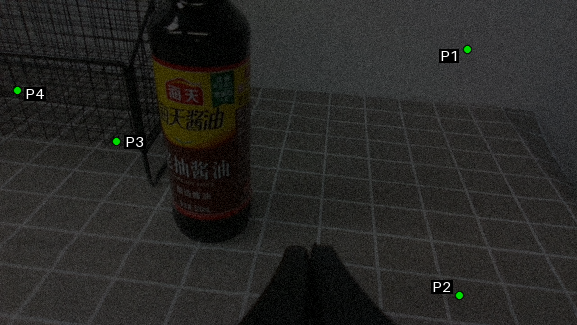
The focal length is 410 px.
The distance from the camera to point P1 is 0.555 metres.
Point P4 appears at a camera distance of 0.515 metres.
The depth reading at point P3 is 0.446 metres.
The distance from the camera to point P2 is 0.310 metres.
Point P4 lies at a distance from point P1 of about 0.586 metres.
